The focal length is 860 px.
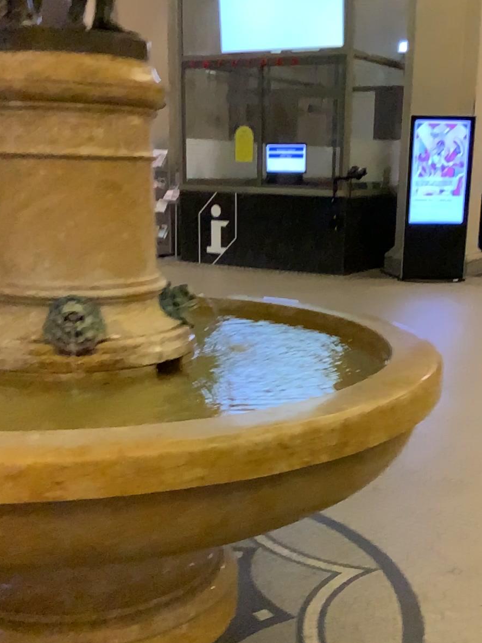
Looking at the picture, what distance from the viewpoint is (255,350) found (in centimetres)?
244

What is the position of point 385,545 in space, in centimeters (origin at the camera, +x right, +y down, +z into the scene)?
(49, 76, 286)

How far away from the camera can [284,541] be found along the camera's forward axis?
287 centimetres

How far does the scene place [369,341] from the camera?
2540 mm

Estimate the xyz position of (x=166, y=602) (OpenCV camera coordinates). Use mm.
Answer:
(-195, 727, 2202)

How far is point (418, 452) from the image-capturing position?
378cm

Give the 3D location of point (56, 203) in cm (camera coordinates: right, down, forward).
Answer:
(-44, -28, 211)

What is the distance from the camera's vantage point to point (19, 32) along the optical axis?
6.89 ft

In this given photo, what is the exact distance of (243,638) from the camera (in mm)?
2285

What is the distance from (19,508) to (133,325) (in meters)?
0.77

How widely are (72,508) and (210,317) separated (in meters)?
1.15

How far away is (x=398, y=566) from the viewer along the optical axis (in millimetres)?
2710

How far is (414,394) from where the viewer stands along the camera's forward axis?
1795 mm

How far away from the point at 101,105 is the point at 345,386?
88 cm

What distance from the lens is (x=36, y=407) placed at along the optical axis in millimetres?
2059
